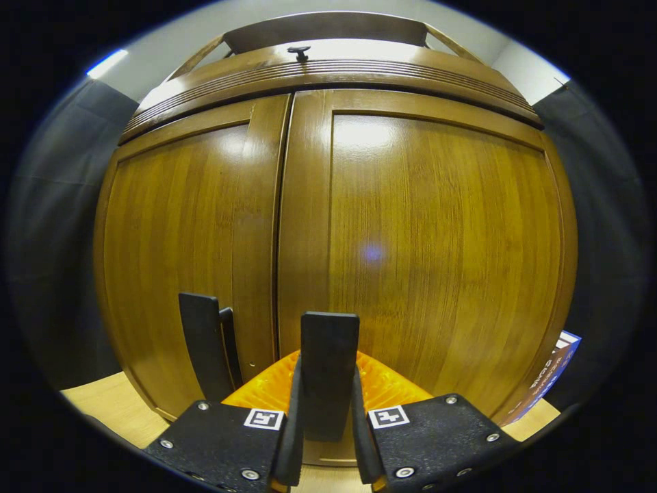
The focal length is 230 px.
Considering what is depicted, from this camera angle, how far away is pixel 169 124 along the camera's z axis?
16.4 centimetres

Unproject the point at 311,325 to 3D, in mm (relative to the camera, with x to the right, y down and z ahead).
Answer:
(-9, 48, 110)

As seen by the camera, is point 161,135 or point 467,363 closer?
point 467,363

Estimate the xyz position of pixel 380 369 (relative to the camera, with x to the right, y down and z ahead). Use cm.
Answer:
(3.0, 7.8, 10.2)

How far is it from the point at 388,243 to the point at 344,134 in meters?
0.098

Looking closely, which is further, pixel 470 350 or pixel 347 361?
pixel 470 350

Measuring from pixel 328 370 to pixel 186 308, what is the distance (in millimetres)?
101

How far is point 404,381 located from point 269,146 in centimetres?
19.8

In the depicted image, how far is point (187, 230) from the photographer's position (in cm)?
16.0

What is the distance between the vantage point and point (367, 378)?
0.308 feet

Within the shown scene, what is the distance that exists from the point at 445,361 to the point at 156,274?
0.275 meters

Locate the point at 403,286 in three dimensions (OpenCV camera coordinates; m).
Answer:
(0.051, 0.030, 0.139)

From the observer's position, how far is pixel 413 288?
138mm

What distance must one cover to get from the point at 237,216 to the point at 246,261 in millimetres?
39

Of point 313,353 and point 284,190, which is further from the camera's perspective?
point 284,190

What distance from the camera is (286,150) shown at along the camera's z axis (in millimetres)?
151

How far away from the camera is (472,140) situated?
0.132 m

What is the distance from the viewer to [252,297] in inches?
5.99

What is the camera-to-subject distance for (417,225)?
0.456 ft

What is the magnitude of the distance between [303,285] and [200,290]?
9.2cm

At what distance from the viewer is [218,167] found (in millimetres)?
158

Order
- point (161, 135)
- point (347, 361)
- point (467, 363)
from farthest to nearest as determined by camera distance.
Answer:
point (161, 135)
point (467, 363)
point (347, 361)

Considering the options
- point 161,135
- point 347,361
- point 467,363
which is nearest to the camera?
point 347,361
